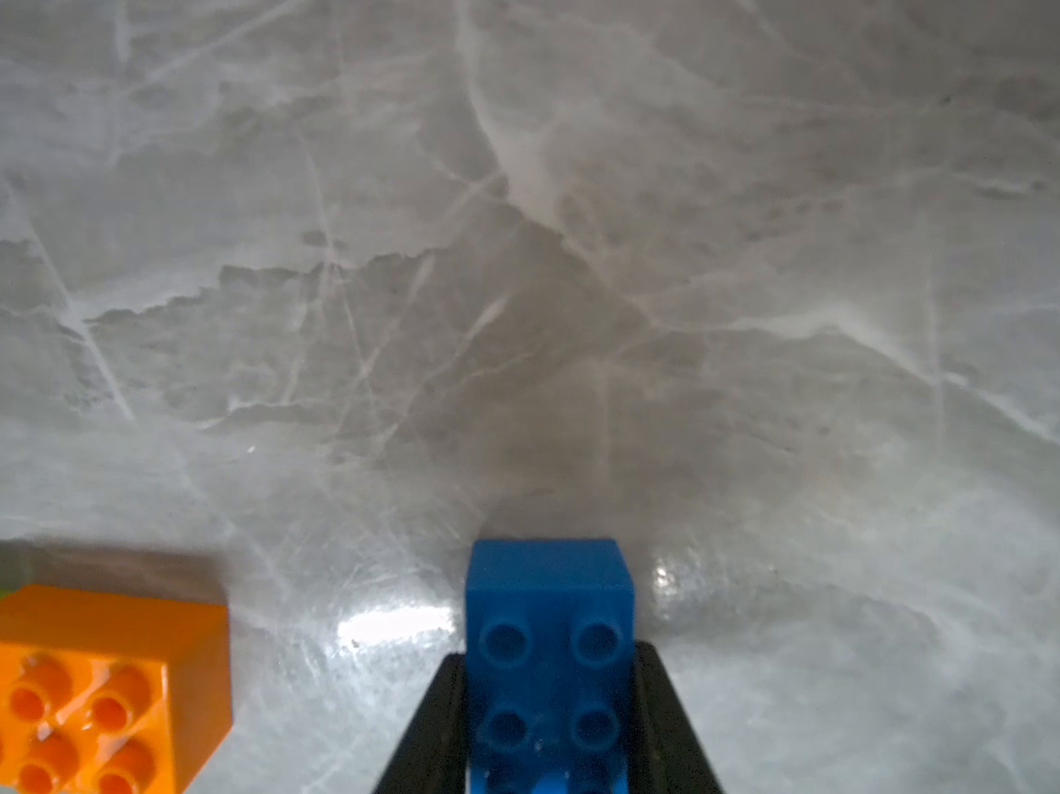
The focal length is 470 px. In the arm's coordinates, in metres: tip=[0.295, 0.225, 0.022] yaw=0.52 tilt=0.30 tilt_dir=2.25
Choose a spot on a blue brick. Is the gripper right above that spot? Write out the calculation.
Blue brick: at (547, 591)
Going straight down, the gripper lands at: (526, 681)
Gap right in the image: about 0.004 m
Gap up in the image: about 0.022 m
Image right, in the arm's axes = (cos(yaw), sin(yaw)) = (cos(0.52), sin(0.52)) = (0.868, 0.497)
Image up, in the arm's axes = (-sin(yaw), cos(yaw)) = (-0.497, 0.868)
Move = gap right * image right + gap up * image up = 0.004 * (0.868, 0.497) + 0.022 * (-0.497, 0.868) = (-0.007, 0.021) m
Target = tip + move = (0.295, 0.225) + (-0.007, 0.021) = (0.288, 0.246) m
Length of the move = sqrt((-0.007)^2 + 0.021^2) = 0.022 m
Lined up (within 0.02 m)? 0.022 >= 0.02, so no
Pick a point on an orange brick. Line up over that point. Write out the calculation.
Orange brick: at (75, 686)
Going straight down, the gripper lands at: (526, 681)
Gap right in the image: about -0.090 m
Gap up in the image: about 0.000 m
Image right, in the arm's axes = (cos(yaw), sin(yaw)) = (cos(0.52), sin(0.52)) = (0.868, 0.497)
Image up, in the arm's axes = (-sin(yaw), cos(yaw)) = (-0.497, 0.868)
Move = gap right * image right + gap up * image up = -0.090 * (0.868, 0.497) + 0.000 * (-0.497, 0.868) = (-0.078, -0.045) m
Target = tip + move = (0.295, 0.225) + (-0.078, -0.045) = (0.217, 0.180) m
Length of the move = sqrt((-0.078)^2 + (-0.045)^2) = 0.090 m
Lined up to begin with (within 0.02 m)? 0.090 >= 0.02, so no
